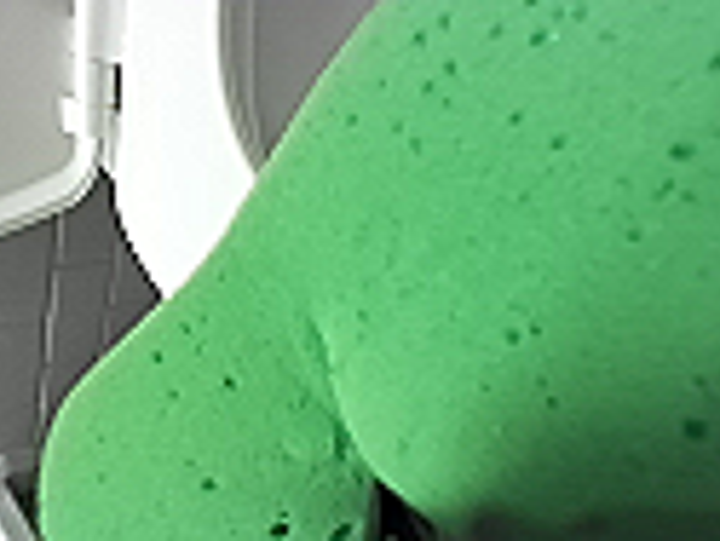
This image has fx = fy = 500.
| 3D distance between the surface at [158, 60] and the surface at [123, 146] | 5 cm |
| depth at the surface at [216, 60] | 22 cm |
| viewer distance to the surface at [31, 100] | 25 cm |
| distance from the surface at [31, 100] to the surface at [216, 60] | 11 cm |
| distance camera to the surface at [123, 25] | 24 cm |
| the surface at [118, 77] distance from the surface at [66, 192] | 7 cm |
